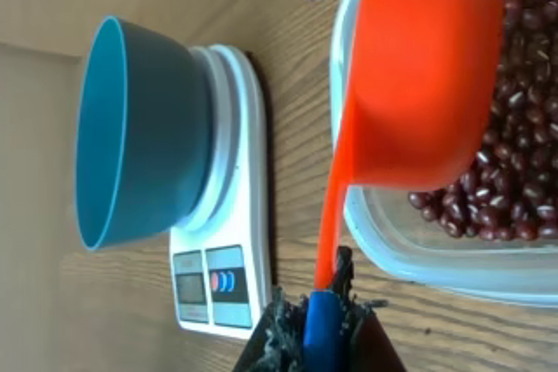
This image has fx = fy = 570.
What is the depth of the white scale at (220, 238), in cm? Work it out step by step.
Real size ≈ 20.9 cm
Edge pixels: (213, 46), (222, 334)
Size in the image = √((222 - 213)² + (334 - 46)²) = 288 px
Distance = focal length · real size / size in the image = 570 · 20.9 / 288 = 41.4 cm
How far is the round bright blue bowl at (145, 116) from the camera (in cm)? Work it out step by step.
Real size ≈ 13.9 cm
Edge pixels: (133, 239), (154, 32)
Size in the image = √((154 - 133)² + (239 - 32)²) = 208 px
Distance = focal length · real size / size in the image = 570 · 13.9 / 208 = 38.1 cm
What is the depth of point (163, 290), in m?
0.57
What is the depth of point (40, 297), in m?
1.09
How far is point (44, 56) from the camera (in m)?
1.13
